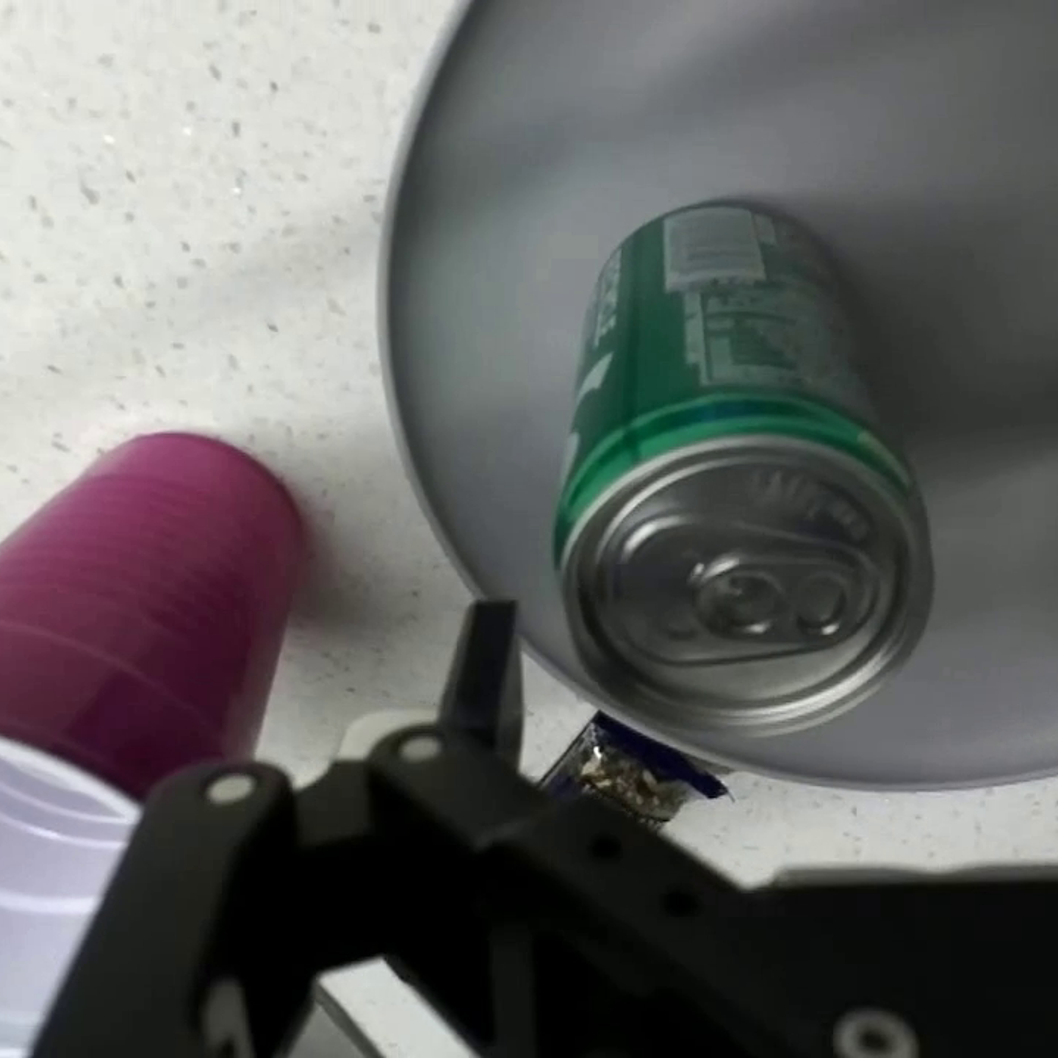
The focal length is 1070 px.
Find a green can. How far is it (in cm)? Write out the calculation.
Pixel: (738, 526)
Endpoints: (557, 510), (886, 436)
Size in the image = √((886 − 557)² + (510 − 436)²) = 337 px
Real size ≈ 4.7 cm
Distance = focal length × real size ÷ size in the image = 1070 × 4.7 ÷ 337 = 14.9 cm
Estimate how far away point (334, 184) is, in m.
0.231
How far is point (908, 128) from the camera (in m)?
0.218
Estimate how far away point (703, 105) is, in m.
0.217
